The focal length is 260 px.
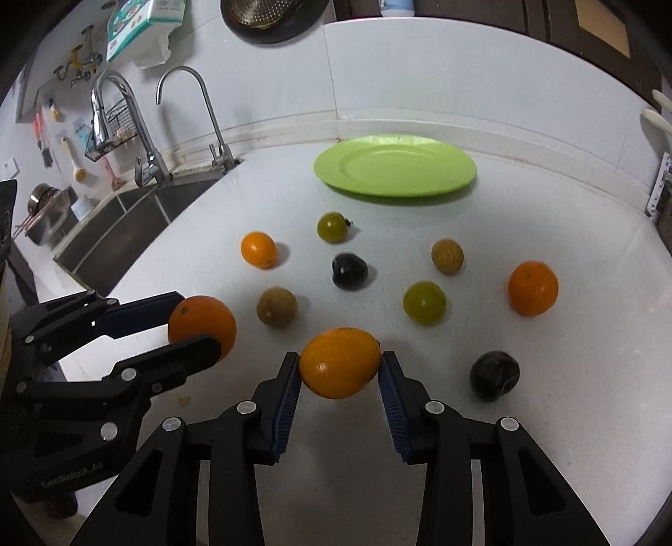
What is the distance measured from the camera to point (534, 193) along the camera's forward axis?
0.268 m

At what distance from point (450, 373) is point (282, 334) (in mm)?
117

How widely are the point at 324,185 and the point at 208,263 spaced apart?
17.9 cm

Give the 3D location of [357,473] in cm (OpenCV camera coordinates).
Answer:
(0.9, 9.9, 11.4)

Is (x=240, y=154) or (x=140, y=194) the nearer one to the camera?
(x=240, y=154)

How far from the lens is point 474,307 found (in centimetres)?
17.2

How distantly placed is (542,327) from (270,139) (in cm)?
57.0

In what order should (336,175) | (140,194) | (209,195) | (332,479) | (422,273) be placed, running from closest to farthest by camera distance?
1. (332,479)
2. (422,273)
3. (336,175)
4. (209,195)
5. (140,194)

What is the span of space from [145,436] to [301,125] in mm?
542

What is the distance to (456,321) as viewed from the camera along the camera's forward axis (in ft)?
0.550

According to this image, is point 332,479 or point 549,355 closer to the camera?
point 332,479

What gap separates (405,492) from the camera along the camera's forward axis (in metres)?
0.102

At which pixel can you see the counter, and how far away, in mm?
[392, 231], 240 mm

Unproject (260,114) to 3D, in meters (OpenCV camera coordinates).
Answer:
(-0.173, -0.379, 0.449)

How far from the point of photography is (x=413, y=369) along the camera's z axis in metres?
0.150

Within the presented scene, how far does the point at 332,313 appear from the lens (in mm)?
186

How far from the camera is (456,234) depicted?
0.745 ft

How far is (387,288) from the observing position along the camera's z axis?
195 millimetres
